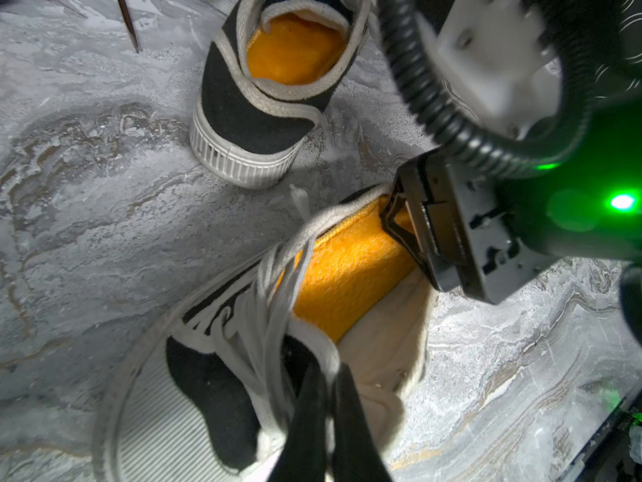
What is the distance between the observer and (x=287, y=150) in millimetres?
181

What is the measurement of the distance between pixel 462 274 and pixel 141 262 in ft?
0.624

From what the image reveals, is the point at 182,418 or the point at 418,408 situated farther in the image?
the point at 418,408

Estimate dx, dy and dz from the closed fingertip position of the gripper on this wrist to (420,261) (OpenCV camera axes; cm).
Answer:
(5.2, -3.6, 5.1)

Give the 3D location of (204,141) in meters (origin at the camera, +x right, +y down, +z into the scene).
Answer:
(-0.072, -0.058, 0.168)

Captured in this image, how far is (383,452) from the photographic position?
0.292ft

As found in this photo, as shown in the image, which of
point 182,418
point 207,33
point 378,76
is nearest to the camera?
point 182,418

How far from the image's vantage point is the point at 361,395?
0.366ft

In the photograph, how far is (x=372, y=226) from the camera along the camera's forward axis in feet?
0.539

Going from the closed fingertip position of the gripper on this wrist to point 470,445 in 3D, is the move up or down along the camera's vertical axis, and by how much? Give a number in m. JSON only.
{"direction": "down", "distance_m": 0.118}

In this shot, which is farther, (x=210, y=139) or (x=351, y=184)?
(x=351, y=184)

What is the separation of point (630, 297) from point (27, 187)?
1.005 feet

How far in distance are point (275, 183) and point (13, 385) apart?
0.177m

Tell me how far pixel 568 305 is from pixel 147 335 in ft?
1.377

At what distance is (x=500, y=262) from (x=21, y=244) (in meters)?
0.255

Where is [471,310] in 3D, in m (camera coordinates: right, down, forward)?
(0.147, 0.063, 0.260)

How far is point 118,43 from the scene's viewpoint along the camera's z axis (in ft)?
0.643

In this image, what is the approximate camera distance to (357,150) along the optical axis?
249 millimetres

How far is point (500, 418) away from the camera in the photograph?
25.0cm

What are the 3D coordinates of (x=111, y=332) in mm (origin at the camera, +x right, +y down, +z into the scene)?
(-123, 50, 167)

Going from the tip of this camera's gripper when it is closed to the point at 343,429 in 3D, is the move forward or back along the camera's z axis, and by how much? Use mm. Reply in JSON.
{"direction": "back", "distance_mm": 31}

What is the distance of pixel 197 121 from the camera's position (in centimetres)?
16.5

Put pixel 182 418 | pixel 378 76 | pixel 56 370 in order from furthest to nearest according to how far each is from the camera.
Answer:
1. pixel 378 76
2. pixel 56 370
3. pixel 182 418

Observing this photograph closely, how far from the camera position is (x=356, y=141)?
25.0 centimetres

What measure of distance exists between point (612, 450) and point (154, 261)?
478mm

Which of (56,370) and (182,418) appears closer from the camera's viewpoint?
(182,418)

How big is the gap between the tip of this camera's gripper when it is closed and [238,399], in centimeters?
5.6
